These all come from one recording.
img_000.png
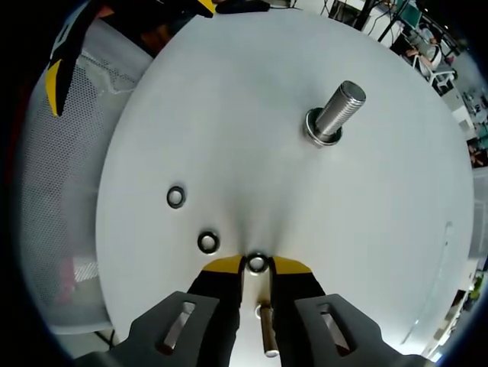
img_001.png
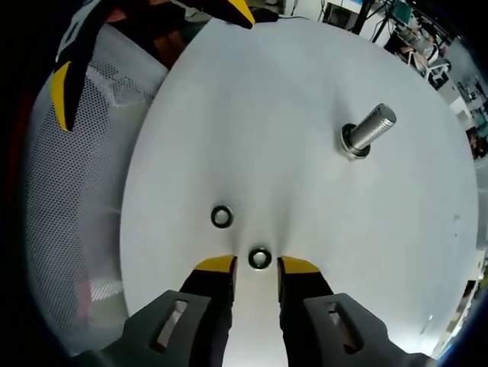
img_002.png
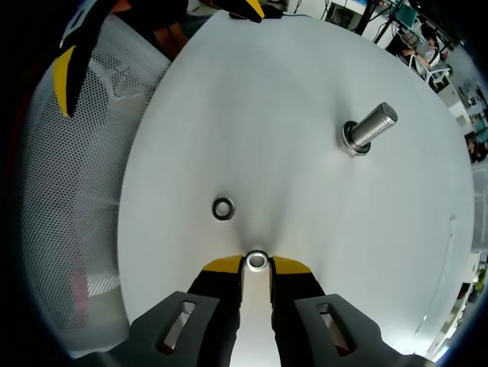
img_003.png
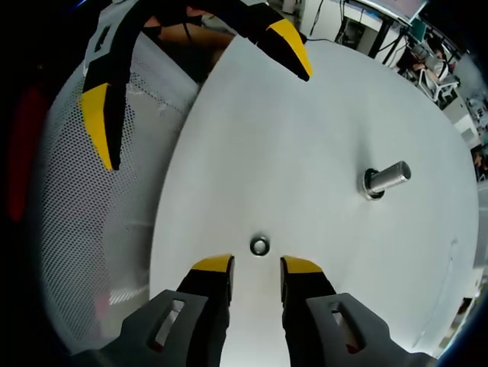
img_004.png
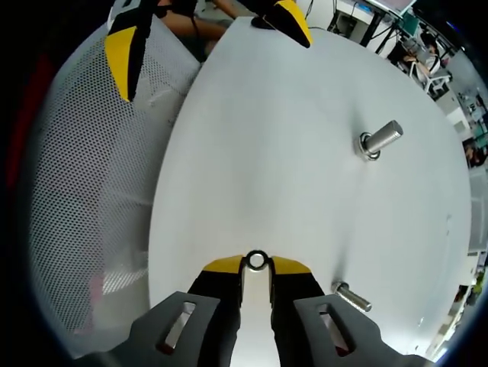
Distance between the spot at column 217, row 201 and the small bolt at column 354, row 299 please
about 16.2 centimeters

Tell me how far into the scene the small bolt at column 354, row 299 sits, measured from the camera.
about 9.6 centimeters

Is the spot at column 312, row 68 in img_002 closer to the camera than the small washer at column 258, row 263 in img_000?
no

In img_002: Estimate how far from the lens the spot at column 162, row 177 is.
about 13.5 centimeters

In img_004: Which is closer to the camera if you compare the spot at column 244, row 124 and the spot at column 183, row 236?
the spot at column 183, row 236

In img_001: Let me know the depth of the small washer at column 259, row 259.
about 12.1 centimeters

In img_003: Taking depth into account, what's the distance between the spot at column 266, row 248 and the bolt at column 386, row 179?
about 13.2 centimeters

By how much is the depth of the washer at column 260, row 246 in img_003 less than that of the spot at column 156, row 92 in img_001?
2.6 centimeters

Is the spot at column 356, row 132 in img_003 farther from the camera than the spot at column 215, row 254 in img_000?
yes

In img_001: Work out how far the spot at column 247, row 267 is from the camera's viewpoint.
about 12.1 centimeters

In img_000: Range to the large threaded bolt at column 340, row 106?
about 8.3 centimeters

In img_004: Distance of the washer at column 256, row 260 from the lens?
about 12.4 centimeters

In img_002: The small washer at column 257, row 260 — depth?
about 11.8 centimeters

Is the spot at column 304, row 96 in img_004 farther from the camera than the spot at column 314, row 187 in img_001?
yes

